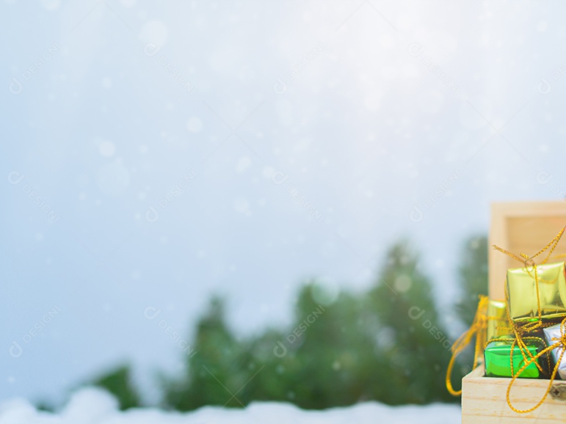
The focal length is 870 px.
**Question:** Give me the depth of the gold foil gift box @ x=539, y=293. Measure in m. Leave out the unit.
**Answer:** 0.358

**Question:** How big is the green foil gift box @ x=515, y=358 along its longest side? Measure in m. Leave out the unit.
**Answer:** 0.025

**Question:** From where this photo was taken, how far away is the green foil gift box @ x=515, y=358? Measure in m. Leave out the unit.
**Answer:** 0.338

